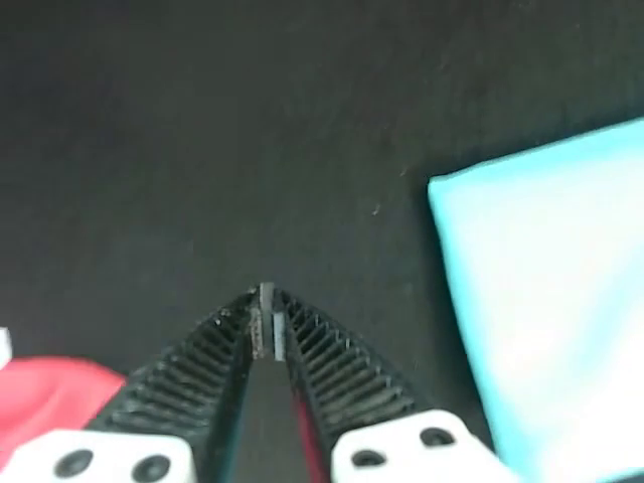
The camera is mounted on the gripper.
I want to know how far the cyan shirt located at (553, 312) is from the camera. 20.1 cm
how far away is the spot at (371, 53) from the spot at (592, 316) 15.0 cm
What distance separates the spot at (299, 72) from the camera? 20.5 cm
Camera distance of the spot at (317, 147)? 20.8 cm
Estimate depth: the spot at (592, 316). 19.9 cm
